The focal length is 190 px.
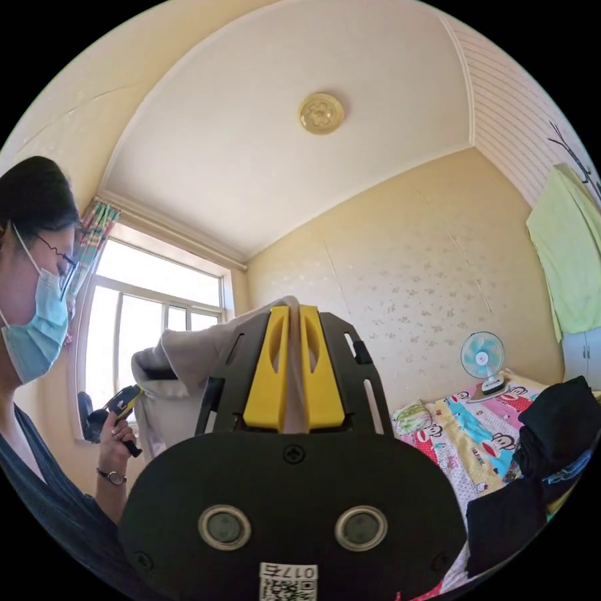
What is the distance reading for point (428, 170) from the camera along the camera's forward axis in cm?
180.6

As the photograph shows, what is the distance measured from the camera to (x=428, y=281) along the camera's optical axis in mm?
1774

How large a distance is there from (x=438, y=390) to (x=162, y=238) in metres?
3.763

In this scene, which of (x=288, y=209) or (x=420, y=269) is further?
(x=288, y=209)

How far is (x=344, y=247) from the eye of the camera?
2.359m

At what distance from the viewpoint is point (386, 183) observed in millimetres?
2132

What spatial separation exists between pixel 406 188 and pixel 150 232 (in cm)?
338.6

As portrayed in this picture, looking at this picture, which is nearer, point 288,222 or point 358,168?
point 358,168

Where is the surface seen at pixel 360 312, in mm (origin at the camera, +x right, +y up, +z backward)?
(691, -138, -2108)

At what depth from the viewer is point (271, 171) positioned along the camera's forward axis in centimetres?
192.8

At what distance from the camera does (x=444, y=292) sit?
1.666 meters

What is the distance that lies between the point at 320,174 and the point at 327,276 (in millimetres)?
1299

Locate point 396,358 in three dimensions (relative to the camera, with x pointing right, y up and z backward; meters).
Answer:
(1.034, -0.600, -1.800)

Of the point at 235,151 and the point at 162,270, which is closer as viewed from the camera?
the point at 235,151

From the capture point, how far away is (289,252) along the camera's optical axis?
2.802 meters

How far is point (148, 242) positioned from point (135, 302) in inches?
34.07

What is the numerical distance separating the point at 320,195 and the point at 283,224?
72.4 centimetres

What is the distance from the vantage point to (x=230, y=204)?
7.427 feet

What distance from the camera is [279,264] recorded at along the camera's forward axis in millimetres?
2857

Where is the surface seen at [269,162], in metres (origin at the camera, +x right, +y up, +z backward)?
(-0.334, 1.590, -1.812)

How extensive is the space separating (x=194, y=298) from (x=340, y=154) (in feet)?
8.888
